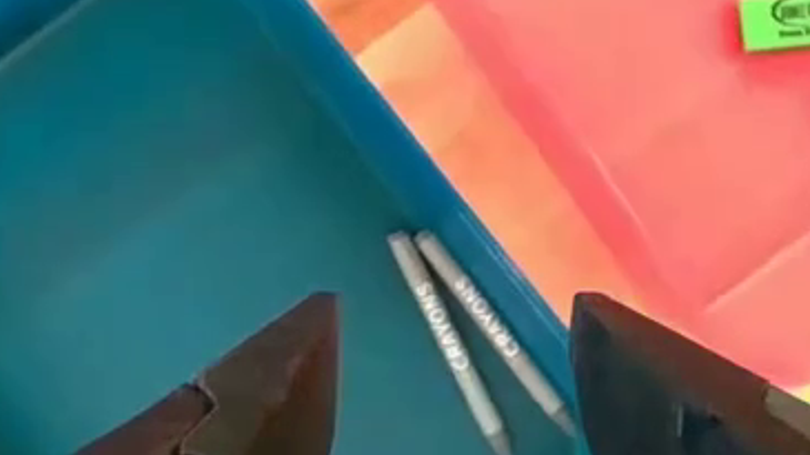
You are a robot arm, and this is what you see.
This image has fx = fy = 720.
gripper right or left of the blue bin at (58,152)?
right
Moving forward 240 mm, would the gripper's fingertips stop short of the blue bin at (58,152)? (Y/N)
N
